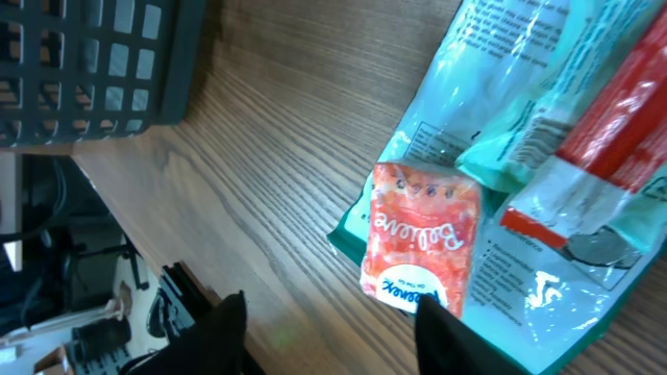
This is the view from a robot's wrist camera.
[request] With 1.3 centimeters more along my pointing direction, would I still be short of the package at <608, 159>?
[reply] yes
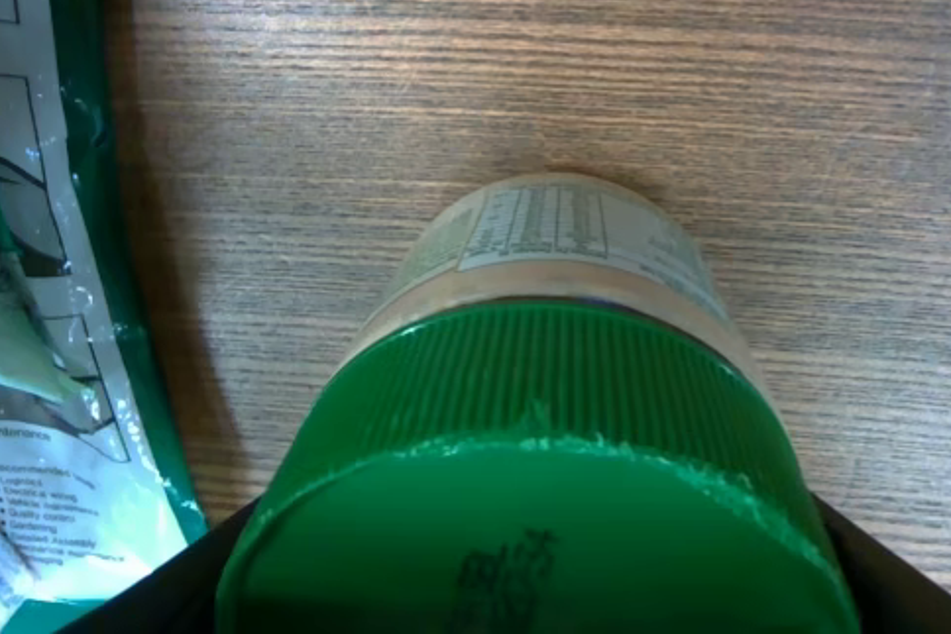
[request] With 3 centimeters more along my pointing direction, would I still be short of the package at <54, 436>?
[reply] yes
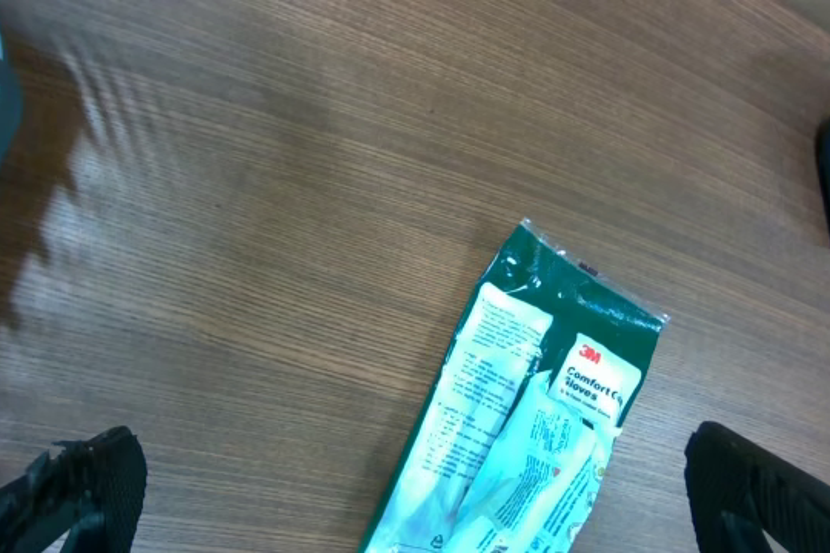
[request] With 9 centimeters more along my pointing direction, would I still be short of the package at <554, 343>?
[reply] yes
